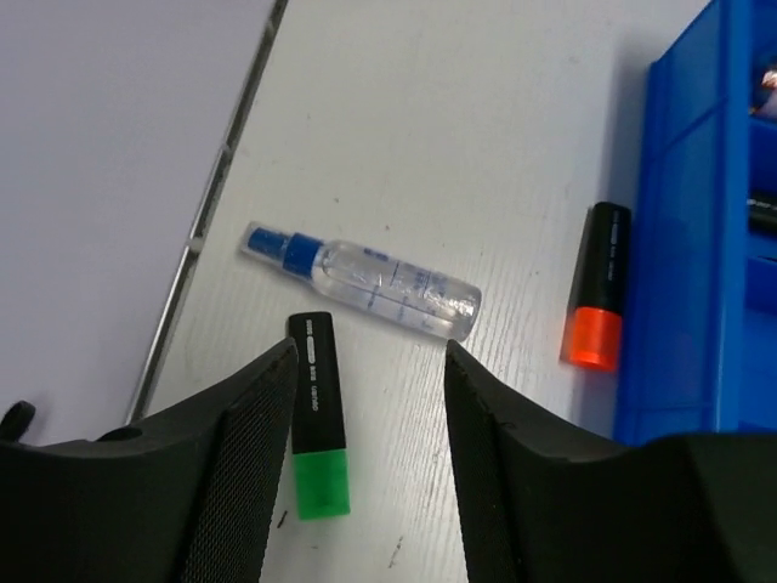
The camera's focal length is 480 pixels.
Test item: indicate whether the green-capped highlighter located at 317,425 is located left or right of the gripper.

left

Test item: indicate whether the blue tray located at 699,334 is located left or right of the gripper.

right

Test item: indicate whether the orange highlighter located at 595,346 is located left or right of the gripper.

right

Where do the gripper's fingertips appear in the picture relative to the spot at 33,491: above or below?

above

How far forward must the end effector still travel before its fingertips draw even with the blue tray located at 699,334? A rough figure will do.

4 centimeters

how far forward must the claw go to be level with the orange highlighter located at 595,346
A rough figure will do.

7 centimeters

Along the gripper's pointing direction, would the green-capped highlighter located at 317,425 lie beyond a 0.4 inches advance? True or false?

true

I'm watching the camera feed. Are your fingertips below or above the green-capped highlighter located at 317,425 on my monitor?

above

